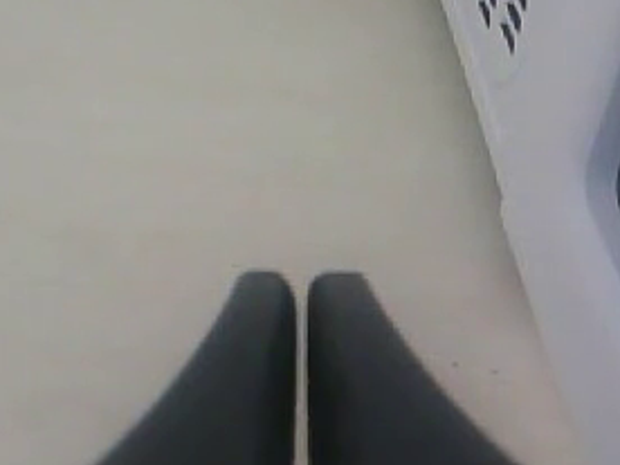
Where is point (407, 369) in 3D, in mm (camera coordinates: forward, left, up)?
(92, -8, -11)

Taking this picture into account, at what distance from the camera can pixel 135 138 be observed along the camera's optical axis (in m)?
0.46

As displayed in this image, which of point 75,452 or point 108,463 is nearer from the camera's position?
point 108,463

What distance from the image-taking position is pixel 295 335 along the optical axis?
4.00 inches

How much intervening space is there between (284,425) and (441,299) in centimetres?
33.0

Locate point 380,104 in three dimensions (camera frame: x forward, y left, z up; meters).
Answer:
(0.512, -0.033, 0.060)

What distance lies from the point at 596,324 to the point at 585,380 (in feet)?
0.07

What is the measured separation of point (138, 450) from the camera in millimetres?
81

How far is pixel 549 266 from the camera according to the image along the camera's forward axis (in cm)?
40.0

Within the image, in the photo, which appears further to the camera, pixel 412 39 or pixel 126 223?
pixel 412 39

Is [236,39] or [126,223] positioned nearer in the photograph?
[126,223]

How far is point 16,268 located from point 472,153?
0.20 metres

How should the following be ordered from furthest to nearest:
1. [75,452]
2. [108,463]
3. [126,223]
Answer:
[126,223] > [75,452] > [108,463]

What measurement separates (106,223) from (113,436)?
0.10 m

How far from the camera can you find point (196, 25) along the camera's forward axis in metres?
0.55

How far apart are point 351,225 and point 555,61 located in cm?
10.4

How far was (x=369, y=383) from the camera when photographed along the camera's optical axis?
3.56 inches

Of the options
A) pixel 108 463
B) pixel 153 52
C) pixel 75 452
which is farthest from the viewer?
pixel 153 52

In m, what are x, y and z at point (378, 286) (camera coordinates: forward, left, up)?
(0.413, -0.025, -0.020)

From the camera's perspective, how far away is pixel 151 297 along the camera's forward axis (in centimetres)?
39.3

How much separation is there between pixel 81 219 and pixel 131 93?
0.09m

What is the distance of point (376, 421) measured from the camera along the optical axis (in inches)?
3.32

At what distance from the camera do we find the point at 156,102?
1.600 ft
